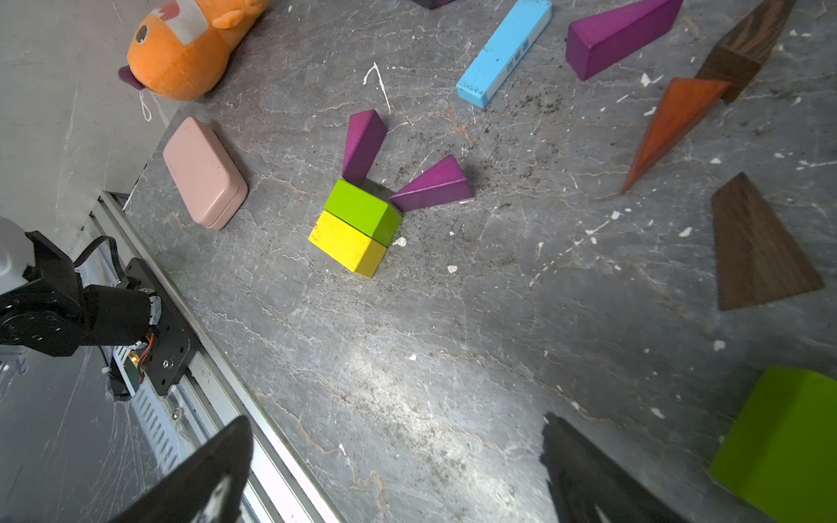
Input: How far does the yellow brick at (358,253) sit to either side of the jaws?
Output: Left: 3.8 cm
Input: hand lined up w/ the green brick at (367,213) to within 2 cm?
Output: No
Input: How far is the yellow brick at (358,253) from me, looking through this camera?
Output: 23.6 cm
